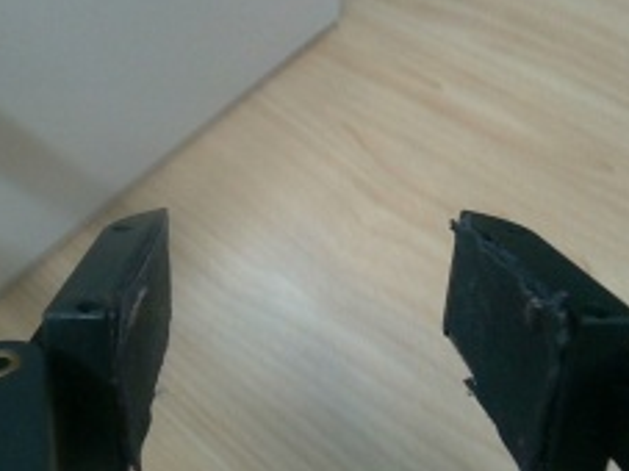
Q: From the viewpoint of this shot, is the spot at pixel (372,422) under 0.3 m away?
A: yes
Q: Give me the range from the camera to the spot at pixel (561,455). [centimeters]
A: about 7.9 cm
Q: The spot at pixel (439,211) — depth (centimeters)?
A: about 30.0 cm
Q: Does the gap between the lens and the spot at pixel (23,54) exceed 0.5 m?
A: no
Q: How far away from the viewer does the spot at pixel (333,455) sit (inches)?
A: about 9.2 in
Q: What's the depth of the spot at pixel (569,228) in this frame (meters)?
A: about 0.298 m
